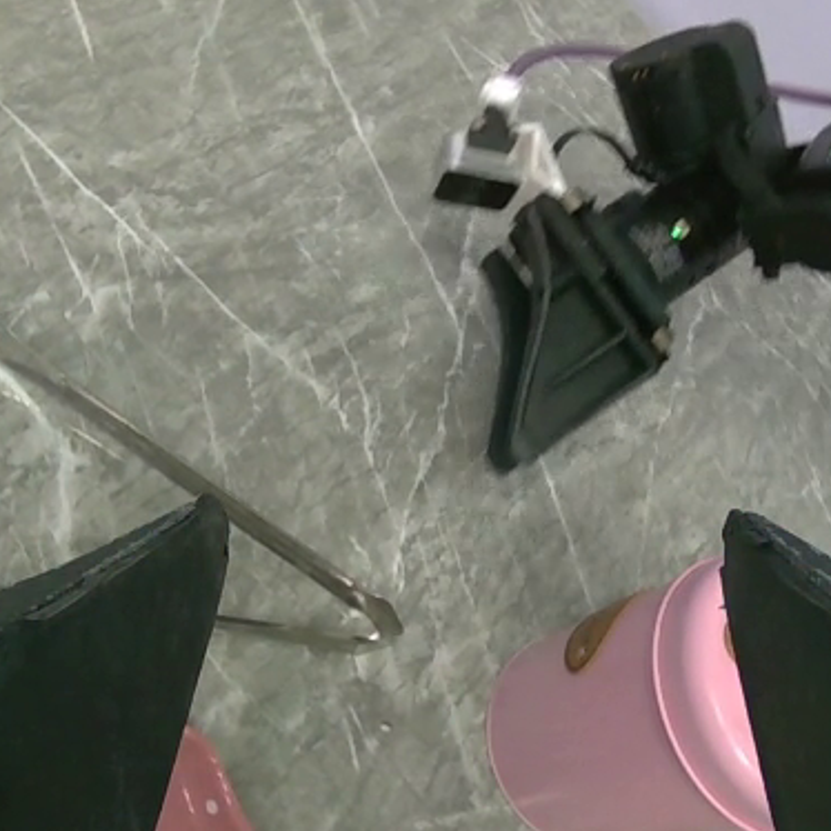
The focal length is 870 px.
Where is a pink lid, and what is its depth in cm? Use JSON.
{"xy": [694, 667], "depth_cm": 30.9}
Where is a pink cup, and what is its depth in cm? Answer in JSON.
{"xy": [621, 727], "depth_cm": 34.0}
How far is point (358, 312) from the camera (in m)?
0.501
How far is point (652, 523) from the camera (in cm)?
54.1
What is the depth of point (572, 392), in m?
0.408
